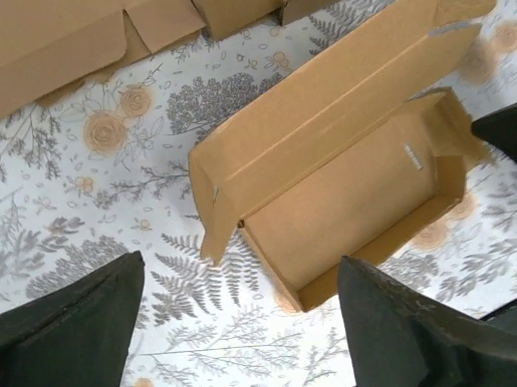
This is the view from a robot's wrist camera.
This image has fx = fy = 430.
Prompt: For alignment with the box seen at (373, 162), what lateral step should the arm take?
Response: right: 12.9 cm

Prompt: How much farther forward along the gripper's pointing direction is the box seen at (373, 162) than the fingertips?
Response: 22.5 cm

